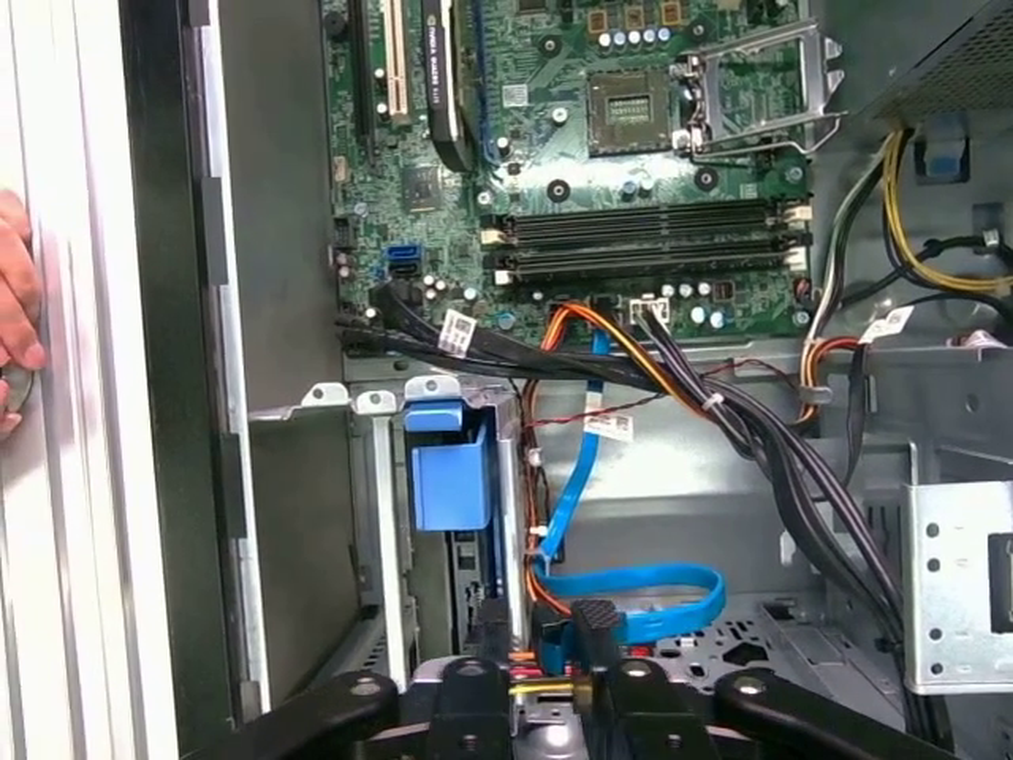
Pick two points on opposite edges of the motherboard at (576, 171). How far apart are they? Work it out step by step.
Actual size ≈ 24.7 cm
Endpoints: (333, 171), (808, 171)
Size in the image = 808 - 333 = 475 px
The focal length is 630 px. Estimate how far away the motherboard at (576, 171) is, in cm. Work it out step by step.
Depth = focal length · actual size / size in the image = 630 · 24.7 / 475 = 32.8 cm
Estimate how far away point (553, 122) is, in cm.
32.8
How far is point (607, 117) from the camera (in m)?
0.325
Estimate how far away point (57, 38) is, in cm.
37.3
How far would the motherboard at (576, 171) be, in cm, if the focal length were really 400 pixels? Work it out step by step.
Depth = focal length · actual size / size in the image = 400 · 24.7 / 475 = 20.8 cm
